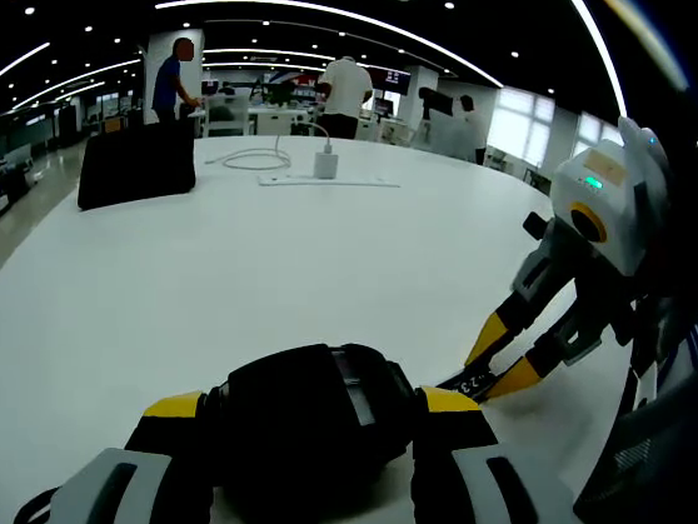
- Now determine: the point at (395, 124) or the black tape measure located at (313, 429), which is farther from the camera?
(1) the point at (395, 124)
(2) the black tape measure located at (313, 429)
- 1
